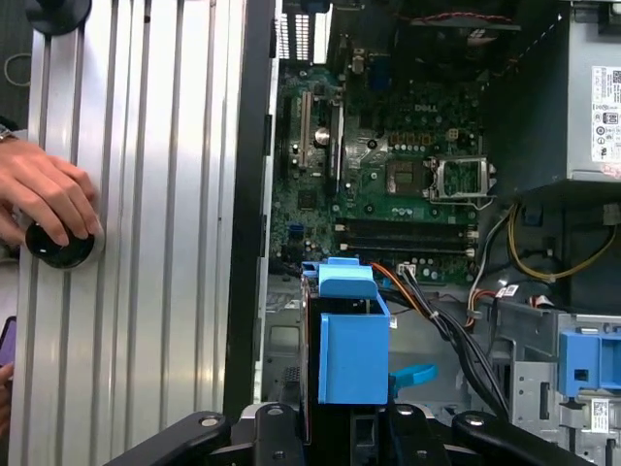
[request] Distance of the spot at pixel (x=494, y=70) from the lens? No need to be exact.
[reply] ~41 centimetres
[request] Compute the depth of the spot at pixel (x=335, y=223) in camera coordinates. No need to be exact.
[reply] ~44 centimetres
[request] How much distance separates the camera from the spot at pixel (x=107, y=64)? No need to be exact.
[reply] ~47 centimetres
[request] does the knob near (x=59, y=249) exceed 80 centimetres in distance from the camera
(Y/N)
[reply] N
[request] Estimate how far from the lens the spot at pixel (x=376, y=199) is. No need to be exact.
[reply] ~44 centimetres
